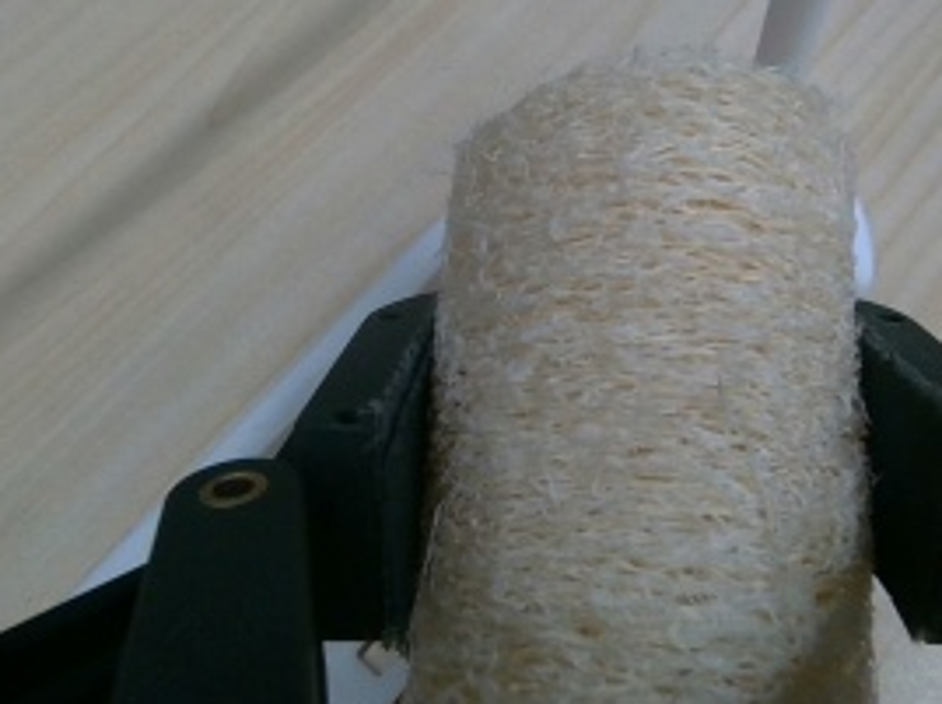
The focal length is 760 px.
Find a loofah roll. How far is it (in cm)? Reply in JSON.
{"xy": [642, 593], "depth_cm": 5.5}
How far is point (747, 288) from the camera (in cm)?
6.2
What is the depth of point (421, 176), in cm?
14.9
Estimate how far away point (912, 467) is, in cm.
7.3
